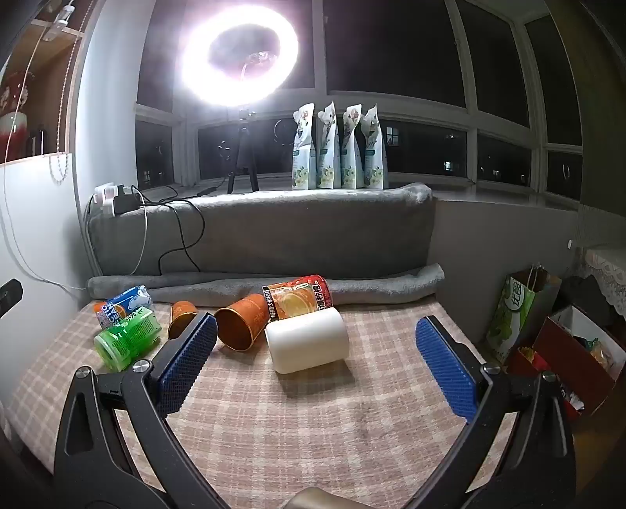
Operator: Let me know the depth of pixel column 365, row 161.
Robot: About 60.4 centimeters.
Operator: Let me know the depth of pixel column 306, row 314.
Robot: About 31.0 centimeters.
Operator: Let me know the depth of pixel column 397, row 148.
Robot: About 116.0 centimeters.
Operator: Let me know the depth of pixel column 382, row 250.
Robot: About 47.0 centimeters.
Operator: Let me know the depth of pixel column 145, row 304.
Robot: About 36.7 centimeters.
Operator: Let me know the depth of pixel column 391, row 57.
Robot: About 97.1 centimeters.
